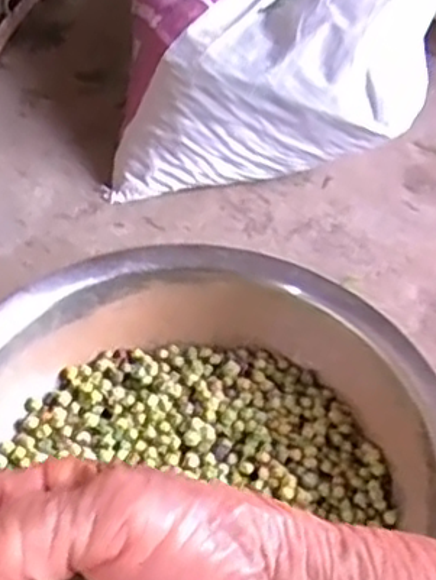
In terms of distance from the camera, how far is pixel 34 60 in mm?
1205

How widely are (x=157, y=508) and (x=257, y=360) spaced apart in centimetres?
63.0

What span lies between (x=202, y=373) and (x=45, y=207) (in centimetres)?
34.8

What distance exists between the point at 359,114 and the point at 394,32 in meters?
0.12

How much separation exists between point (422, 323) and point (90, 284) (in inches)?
15.95

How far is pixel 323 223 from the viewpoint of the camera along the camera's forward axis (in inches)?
42.01

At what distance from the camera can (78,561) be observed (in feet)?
0.71

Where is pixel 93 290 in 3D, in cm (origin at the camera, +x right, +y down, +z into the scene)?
(-12.0, 0.0, 80.3)

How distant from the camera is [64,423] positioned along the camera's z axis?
793 millimetres

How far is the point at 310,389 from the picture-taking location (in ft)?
2.72

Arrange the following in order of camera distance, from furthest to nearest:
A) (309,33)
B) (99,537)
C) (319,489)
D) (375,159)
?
(375,159) → (309,33) → (319,489) → (99,537)

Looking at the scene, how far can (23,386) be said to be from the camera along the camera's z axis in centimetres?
79.5

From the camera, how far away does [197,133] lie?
101.4 cm

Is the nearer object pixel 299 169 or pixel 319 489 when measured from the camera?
pixel 319 489

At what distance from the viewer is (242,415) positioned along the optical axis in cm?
81.2

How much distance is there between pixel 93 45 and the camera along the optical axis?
4.099ft

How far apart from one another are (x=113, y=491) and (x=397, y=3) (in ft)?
2.98

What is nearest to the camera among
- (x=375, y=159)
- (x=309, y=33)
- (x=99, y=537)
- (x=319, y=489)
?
(x=99, y=537)

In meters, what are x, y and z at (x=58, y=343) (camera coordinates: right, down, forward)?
(-0.155, 0.052, 0.814)

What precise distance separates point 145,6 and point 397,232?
0.43 m

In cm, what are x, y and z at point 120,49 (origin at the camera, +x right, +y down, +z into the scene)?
(-14.5, -36.0, 123.1)

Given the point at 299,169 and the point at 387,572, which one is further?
the point at 299,169

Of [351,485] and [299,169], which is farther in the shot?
[299,169]
